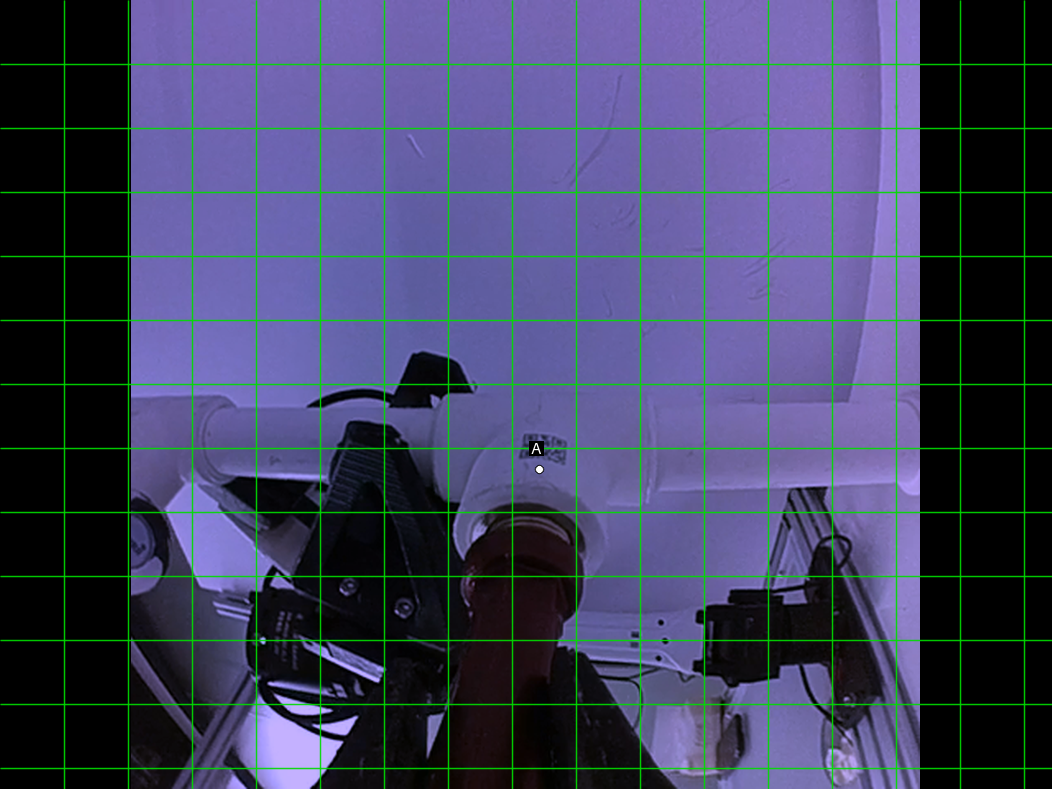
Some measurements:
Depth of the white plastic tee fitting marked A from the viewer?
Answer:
about 13 centimeters
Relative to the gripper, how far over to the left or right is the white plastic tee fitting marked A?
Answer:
1 centimeter to the right
